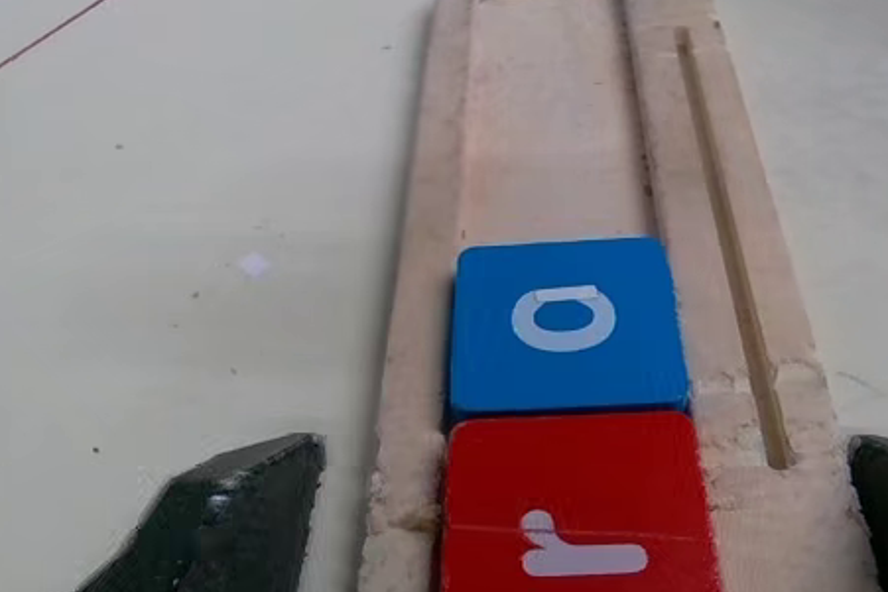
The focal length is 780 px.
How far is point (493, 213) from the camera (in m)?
0.14
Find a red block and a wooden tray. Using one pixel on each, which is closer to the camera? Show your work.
Red block: at (579, 559), depth ≈ 8.6 cm
Wooden tray: at (583, 117), depth ≈ 15.1 cm
Compare the depths: 8.6 < 15.1
Closer: red block
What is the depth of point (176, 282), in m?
0.13
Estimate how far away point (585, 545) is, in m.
0.09
